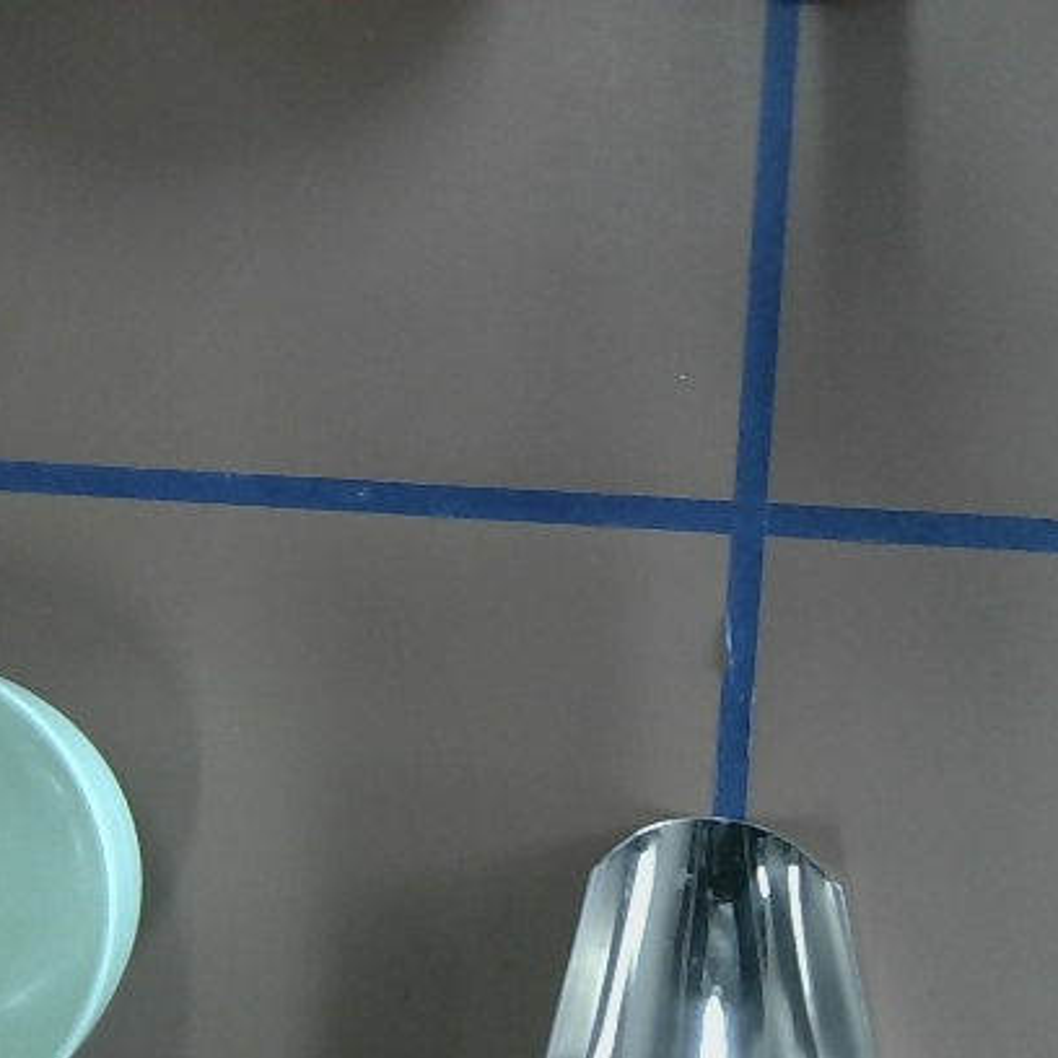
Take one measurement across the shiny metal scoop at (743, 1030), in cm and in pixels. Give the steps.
Physical span ~ 8.9 cm
Opposite edges: (553, 1030), (869, 1030)
Span in pixels = 869 - 553 = 316 px
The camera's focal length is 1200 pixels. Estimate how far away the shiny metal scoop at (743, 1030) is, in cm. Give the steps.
Depth = focal length * physical span / span in pixels = 1200 * 8.9 / 316 = 33.8 cm
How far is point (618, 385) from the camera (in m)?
0.361
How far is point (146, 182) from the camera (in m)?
0.377
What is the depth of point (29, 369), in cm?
37.9
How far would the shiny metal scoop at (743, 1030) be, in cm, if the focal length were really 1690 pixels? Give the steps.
Depth = focal length * physical span / span in pixels = 1690 * 8.9 / 316 = 47.6 cm
